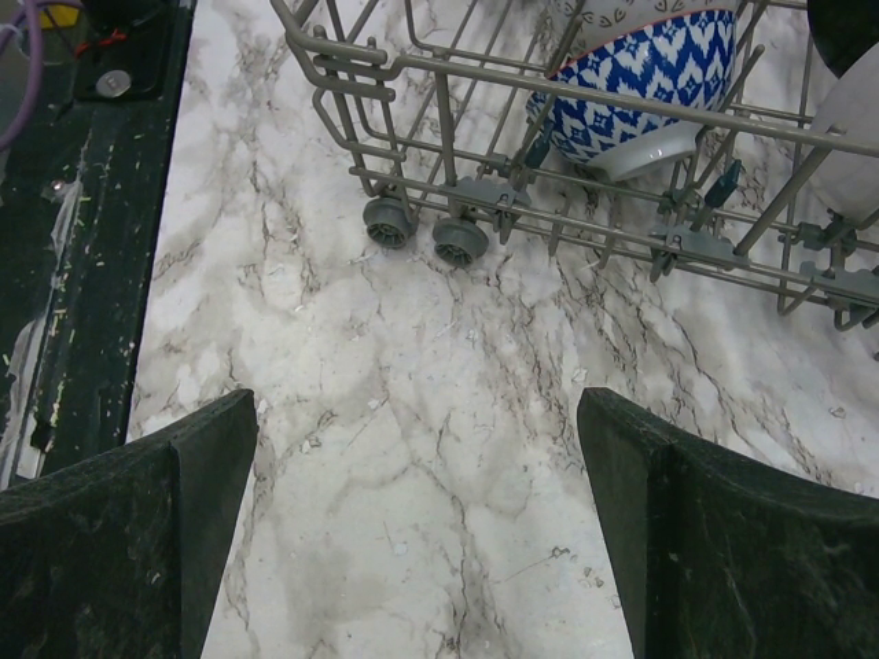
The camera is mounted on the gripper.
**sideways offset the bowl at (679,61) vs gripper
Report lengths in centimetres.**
right by 12.3

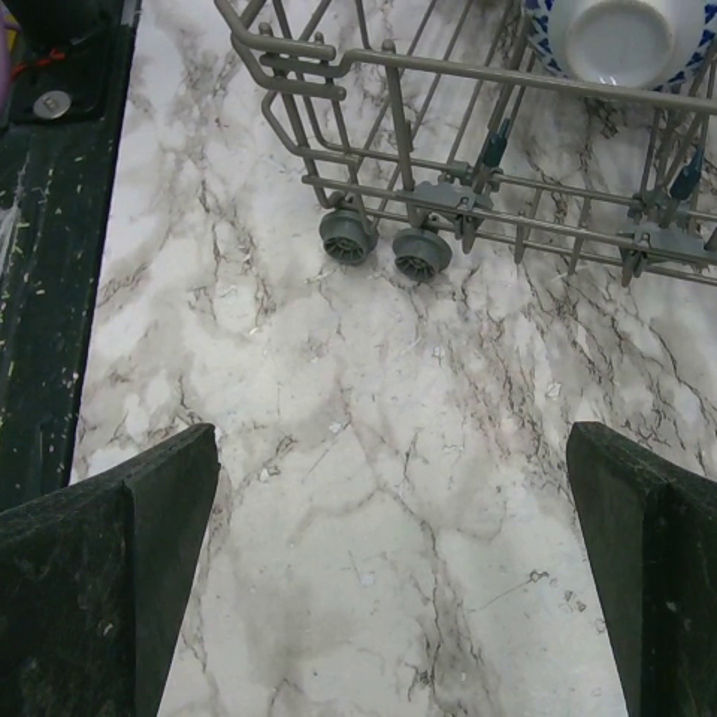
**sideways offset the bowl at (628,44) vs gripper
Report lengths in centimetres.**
right by 10.5

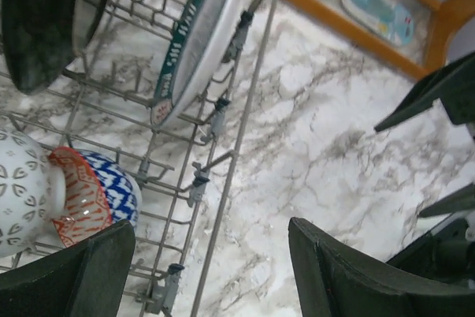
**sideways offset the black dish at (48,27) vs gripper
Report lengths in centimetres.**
left by 10.9

